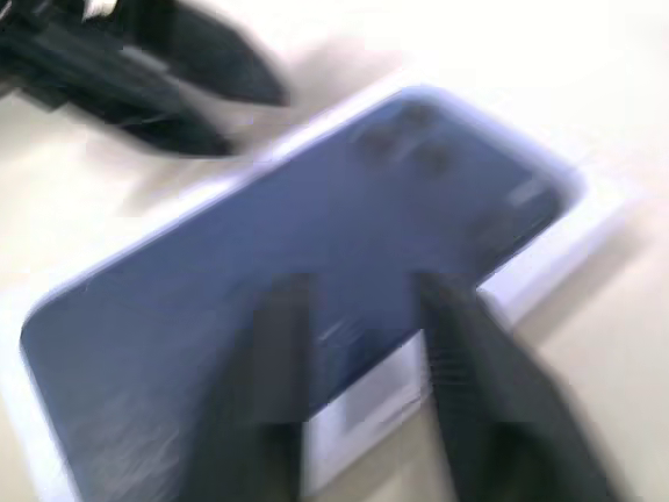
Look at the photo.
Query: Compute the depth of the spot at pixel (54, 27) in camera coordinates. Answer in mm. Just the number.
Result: 133
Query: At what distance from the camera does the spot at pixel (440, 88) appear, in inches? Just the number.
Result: 7.0
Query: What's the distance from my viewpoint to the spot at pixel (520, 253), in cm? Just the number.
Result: 13.4
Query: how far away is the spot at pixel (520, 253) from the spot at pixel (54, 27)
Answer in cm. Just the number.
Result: 15.3
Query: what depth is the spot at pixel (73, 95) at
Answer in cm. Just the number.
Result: 14.3
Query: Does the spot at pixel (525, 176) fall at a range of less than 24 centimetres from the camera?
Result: Yes.
